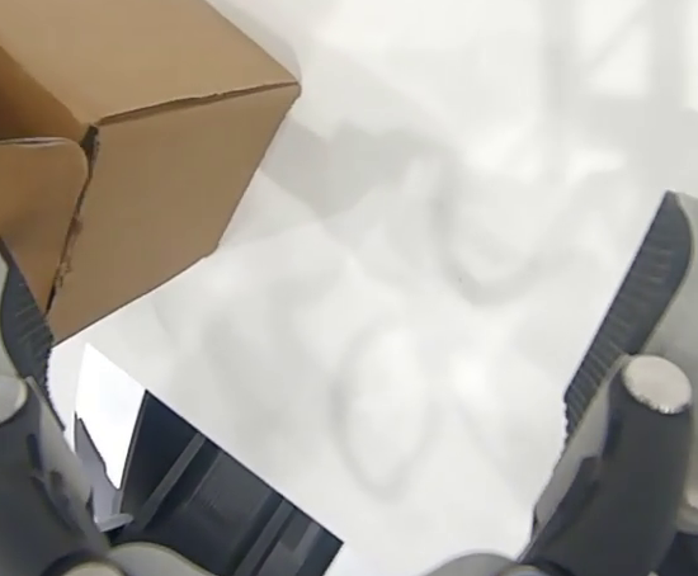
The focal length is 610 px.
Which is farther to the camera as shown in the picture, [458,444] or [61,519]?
[458,444]

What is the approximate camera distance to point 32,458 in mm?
75

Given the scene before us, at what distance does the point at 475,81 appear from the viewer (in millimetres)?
155

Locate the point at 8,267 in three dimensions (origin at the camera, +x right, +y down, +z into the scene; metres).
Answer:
(-0.058, -0.003, 0.101)

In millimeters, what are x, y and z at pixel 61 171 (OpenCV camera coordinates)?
(-54, -22, 111)

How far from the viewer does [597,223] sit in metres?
0.158

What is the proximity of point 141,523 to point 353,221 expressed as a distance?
749 millimetres

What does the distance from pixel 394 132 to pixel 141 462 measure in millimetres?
778

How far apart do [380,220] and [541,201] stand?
0.046 meters

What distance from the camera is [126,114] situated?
0.384 ft

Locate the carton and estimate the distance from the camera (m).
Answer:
(78, 104), 0.109 m

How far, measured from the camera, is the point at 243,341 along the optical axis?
0.753 ft

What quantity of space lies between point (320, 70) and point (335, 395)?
11.1 centimetres

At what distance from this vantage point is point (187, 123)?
13.8 centimetres

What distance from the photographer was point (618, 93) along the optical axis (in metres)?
0.143

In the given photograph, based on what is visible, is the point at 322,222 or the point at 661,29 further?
the point at 322,222

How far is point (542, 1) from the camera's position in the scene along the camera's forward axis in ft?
0.460

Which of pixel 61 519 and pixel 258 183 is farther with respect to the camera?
pixel 258 183
